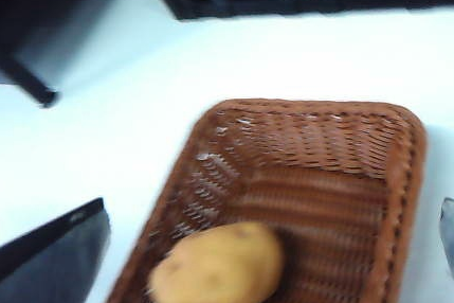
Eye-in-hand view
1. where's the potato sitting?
The potato is in the brown basket.
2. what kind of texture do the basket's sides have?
woven, wicker-like
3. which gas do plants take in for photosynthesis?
carbon dioxide
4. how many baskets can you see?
just one
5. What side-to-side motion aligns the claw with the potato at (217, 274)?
1.1 centimetres left
